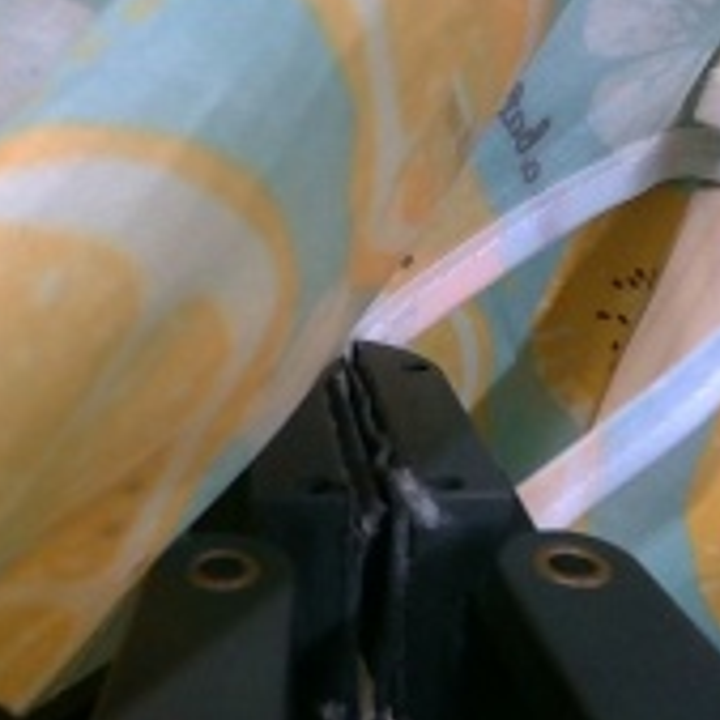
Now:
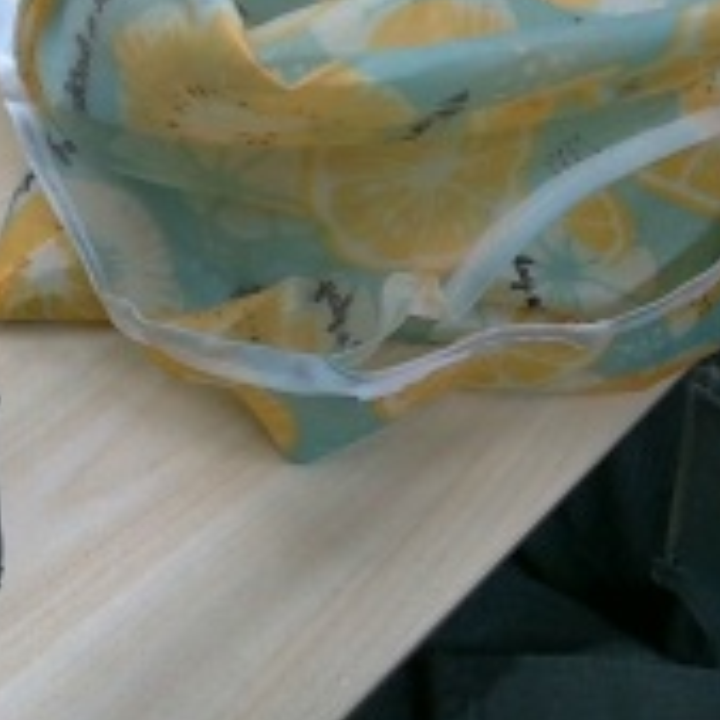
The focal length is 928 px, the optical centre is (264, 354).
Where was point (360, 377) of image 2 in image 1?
out of view
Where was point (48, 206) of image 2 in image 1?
out of view
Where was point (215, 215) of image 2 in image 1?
out of view
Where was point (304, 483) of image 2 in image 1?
out of view
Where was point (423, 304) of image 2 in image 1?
out of view
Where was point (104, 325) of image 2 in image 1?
out of view
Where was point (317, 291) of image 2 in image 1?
out of view
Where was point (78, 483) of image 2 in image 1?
out of view
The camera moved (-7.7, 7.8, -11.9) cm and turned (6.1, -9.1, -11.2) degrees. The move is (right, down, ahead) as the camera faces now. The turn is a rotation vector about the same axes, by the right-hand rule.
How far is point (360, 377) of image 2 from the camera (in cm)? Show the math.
Same point in image 1: out of view, so can't triangulate
Estimated depth ≈ 16.8 cm
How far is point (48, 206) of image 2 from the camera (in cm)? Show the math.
Same point in image 1: out of view, so can't triangulate
Estimated depth ≈ 20.1 cm
